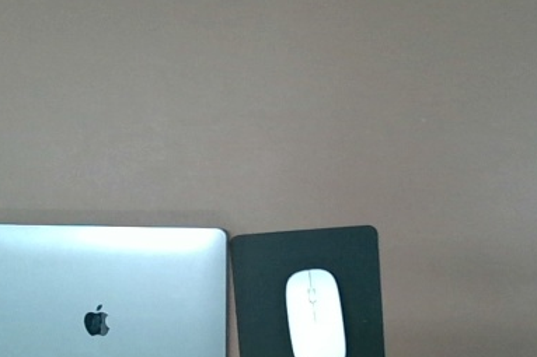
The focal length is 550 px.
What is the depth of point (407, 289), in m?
0.601
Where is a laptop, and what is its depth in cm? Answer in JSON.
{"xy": [94, 317], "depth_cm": 62.6}
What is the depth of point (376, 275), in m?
0.601
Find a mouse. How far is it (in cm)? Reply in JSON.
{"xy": [313, 293], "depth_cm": 59.3}
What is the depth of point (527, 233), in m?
0.584
